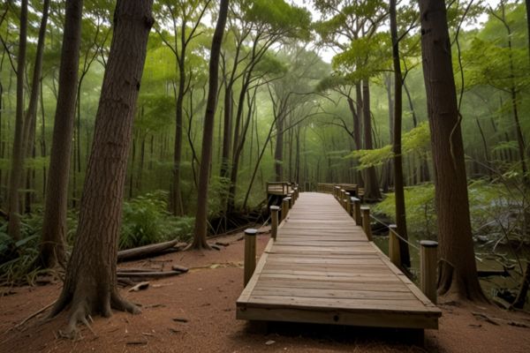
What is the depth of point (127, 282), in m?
3.760
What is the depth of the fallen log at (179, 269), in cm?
459.2
